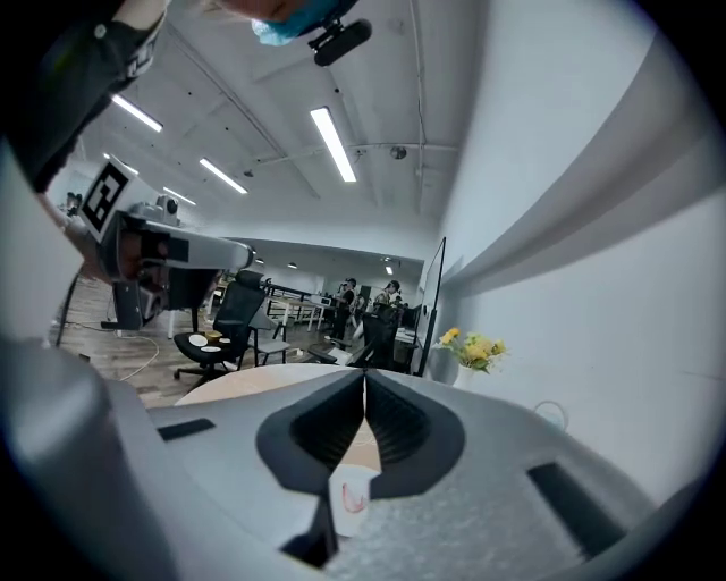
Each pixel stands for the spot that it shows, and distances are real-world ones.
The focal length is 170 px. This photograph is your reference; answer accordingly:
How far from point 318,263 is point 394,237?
269.1 centimetres

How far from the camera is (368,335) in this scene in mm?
1883

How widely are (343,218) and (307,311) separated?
3143mm

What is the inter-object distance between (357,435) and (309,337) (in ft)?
12.64

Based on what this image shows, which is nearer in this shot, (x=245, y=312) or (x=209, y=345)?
(x=209, y=345)

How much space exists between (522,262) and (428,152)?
193.4 cm

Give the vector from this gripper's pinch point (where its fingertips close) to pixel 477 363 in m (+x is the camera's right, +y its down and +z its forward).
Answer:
(0.375, 0.197, 0.364)

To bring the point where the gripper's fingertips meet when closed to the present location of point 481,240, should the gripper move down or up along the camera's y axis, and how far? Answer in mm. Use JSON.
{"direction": "up", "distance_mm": 317}

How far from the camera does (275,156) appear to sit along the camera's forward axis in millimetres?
2758

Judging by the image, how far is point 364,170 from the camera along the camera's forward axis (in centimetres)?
262.5

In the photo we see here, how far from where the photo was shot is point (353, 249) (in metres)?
3.46

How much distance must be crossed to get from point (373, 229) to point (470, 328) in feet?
9.06

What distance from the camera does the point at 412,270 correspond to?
501.7 centimetres

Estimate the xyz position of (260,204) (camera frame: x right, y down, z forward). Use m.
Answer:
(-3.044, -2.422, 4.323)

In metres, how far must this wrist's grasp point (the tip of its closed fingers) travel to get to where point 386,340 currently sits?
1.61

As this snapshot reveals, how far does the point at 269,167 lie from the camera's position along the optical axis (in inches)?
116.32

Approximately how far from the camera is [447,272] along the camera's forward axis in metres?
1.63

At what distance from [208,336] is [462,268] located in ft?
7.28

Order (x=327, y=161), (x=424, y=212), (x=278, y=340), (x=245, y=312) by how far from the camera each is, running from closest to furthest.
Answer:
1. (x=245, y=312)
2. (x=278, y=340)
3. (x=327, y=161)
4. (x=424, y=212)

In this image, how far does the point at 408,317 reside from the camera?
13.927ft

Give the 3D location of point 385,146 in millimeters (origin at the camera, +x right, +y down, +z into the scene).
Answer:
(261, -1712, 1745)

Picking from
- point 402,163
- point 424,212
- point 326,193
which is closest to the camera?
point 402,163

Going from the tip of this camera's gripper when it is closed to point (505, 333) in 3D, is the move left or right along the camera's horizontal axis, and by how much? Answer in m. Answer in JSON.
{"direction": "right", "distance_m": 0.701}

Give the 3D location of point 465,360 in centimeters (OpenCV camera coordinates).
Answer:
(34.2, 24.6, 50.1)

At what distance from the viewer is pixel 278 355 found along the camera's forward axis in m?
2.46

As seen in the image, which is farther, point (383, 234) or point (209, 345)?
point (383, 234)

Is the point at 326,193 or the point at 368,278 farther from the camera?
the point at 368,278
